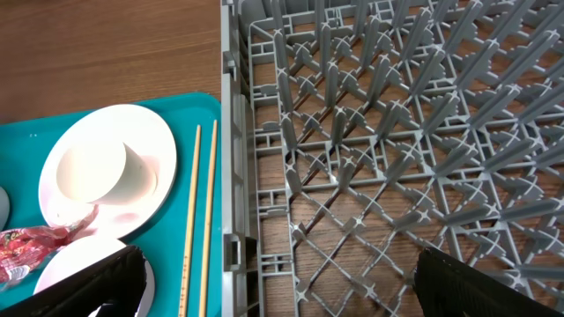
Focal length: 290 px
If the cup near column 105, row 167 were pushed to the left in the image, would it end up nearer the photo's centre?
no
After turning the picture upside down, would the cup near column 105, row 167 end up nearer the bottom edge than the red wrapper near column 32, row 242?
yes
